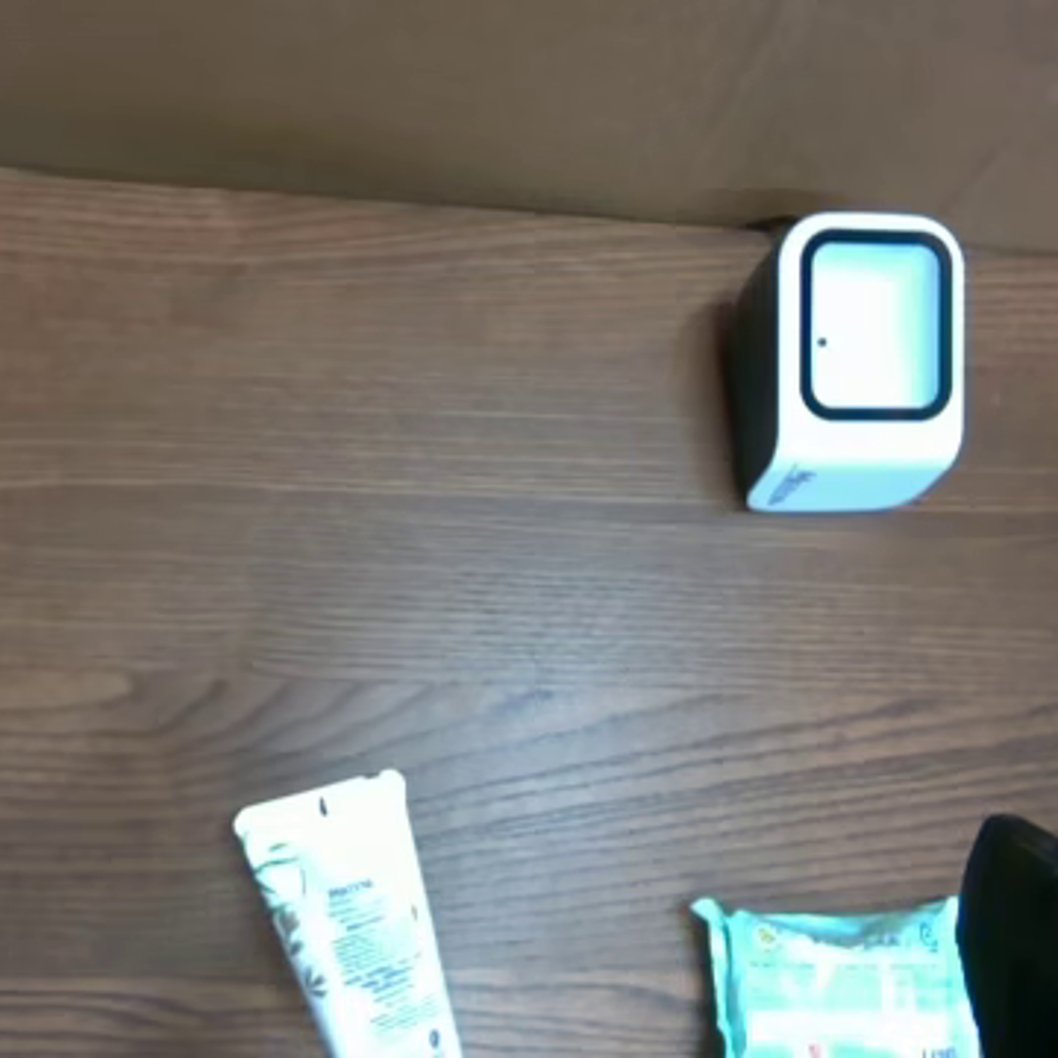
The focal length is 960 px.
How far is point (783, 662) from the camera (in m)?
0.45
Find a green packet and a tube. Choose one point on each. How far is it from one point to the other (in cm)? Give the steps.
Green packet: pixel (836, 983), depth ≈ 40.6 cm
Tube: pixel (327, 839), depth ≈ 38.2 cm
Offset across the image ≈ 22.6 cm
Depth offset = 40.6 − 38.2 = 2.4 cm
Total distance = √(offset across the image² + depth offset²) = √(22.6² + 2.4²) = 22.7 cm
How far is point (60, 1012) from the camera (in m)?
0.38
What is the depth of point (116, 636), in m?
0.42
